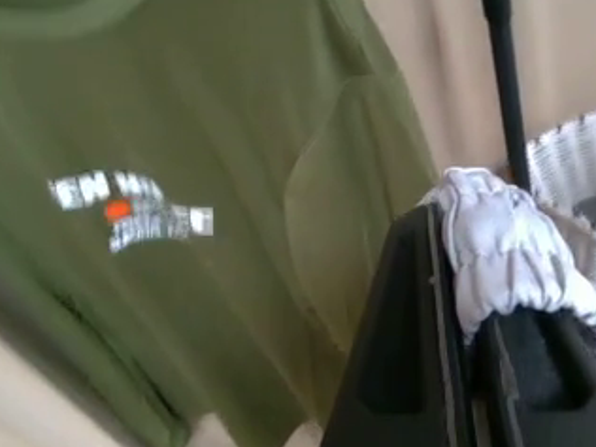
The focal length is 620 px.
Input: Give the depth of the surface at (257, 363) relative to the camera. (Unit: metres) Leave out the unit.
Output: 0.558
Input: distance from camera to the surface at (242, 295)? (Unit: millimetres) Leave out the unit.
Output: 439
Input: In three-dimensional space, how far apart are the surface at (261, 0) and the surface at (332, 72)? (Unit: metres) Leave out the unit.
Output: 0.042
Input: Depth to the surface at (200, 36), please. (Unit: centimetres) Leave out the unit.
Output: 30.0
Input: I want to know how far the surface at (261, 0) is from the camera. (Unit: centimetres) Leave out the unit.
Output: 27.5
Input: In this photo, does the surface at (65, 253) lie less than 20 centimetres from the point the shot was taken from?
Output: no
